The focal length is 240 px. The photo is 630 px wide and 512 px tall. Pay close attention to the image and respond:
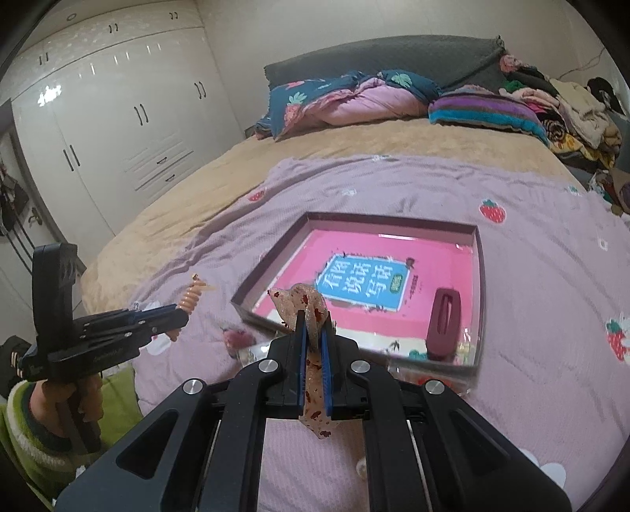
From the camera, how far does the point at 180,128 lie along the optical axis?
6.352 feet

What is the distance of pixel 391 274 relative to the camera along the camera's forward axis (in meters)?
0.320

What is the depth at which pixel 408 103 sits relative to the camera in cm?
99.4

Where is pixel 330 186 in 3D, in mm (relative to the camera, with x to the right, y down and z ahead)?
(42, -174, 564)

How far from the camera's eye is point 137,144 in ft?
5.224

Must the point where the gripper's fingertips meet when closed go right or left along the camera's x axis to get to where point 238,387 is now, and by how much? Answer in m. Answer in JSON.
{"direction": "left", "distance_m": 0.024}

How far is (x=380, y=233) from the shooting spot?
0.395 meters

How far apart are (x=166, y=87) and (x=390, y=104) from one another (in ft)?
7.145

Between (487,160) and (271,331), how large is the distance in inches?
28.97

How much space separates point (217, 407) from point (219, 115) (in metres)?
3.000

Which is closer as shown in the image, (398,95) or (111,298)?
(111,298)

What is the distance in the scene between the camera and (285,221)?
489 mm

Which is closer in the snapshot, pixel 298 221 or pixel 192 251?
pixel 298 221

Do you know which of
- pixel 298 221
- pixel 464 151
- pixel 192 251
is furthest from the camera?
pixel 464 151

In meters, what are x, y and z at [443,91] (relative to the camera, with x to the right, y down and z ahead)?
(0.718, -0.923, 0.949)

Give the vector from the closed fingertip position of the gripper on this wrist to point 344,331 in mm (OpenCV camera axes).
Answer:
(36, 50, 148)

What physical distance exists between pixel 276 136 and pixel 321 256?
117.6cm

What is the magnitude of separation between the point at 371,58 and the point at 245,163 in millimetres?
1416

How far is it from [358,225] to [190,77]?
275.7cm

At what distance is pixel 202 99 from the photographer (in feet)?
6.714

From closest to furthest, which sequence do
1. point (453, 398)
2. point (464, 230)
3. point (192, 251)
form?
point (453, 398)
point (464, 230)
point (192, 251)

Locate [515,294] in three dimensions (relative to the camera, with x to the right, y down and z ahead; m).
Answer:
(0.267, 0.046, 0.233)

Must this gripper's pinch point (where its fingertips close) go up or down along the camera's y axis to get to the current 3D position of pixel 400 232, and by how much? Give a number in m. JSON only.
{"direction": "up", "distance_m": 0.080}

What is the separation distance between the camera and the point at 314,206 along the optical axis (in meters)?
0.514

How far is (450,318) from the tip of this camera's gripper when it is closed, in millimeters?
175

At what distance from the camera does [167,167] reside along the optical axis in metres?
1.928

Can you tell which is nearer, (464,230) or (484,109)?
(464,230)
